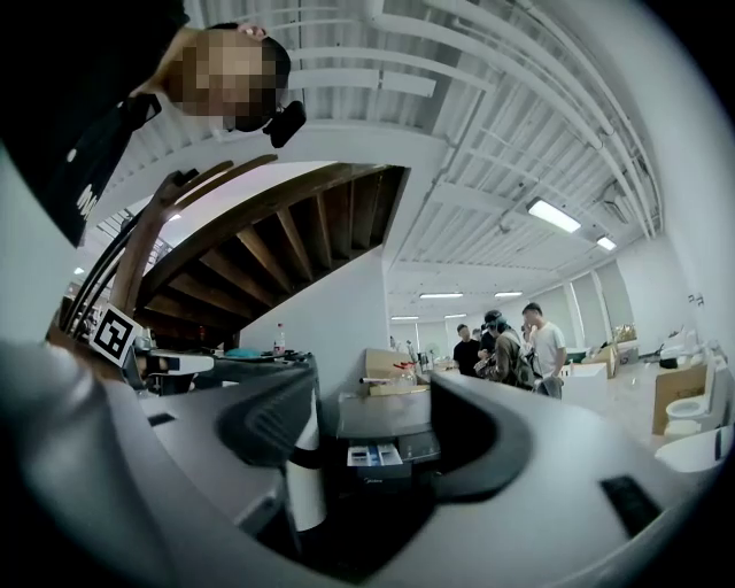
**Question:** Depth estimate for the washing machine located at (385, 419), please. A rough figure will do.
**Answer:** approximately 0.6 metres

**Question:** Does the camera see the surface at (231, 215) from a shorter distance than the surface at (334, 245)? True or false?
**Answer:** true

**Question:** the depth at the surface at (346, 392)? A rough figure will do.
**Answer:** approximately 1.8 metres

